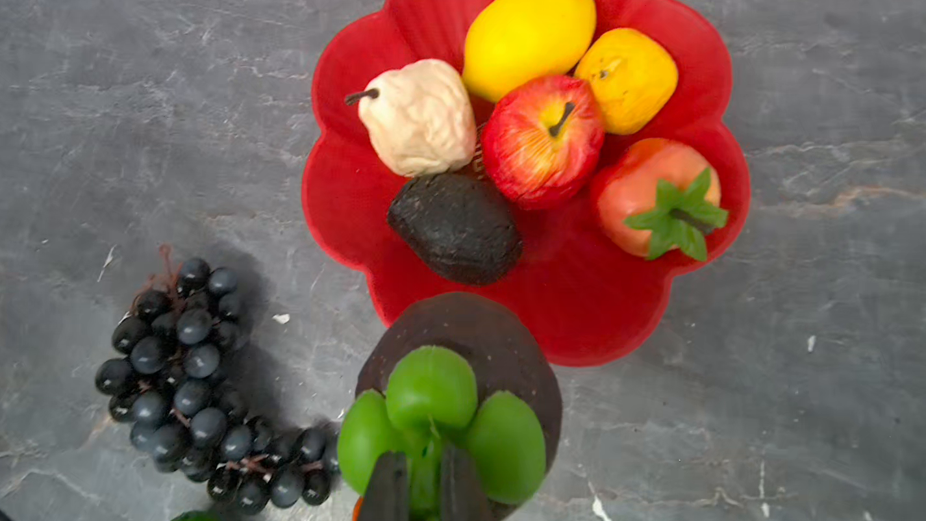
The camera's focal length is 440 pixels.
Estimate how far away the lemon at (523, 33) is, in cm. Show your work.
True size ≈ 8.0 cm
Edges: (464, 59), (594, 4)
Size in pixels = √((594 − 464)² + (59 − 4)²) = 141 px
Distance = focal length × true size ÷ size in pixels = 440 × 8.0 ÷ 141 = 25.0 cm
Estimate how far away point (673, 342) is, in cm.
26.0
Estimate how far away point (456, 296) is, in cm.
13.0
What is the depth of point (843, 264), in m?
0.258
